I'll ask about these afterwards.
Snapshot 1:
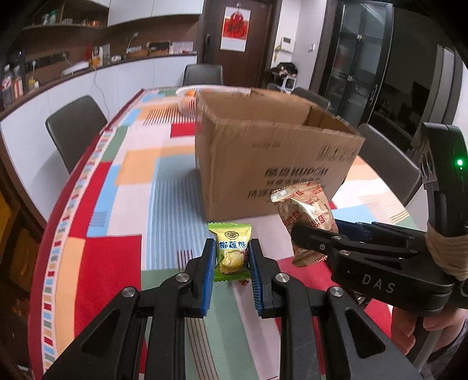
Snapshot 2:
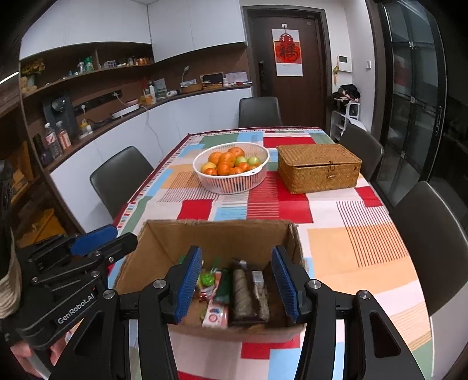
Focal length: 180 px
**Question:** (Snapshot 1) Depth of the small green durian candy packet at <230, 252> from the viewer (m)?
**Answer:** About 0.114 metres

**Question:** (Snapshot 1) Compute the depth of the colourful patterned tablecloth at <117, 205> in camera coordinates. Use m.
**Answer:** About 0.258 metres

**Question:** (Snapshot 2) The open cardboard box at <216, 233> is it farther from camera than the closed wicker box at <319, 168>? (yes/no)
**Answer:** No

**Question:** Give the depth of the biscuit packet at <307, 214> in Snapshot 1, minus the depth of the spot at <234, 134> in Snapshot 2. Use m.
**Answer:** -0.875 metres

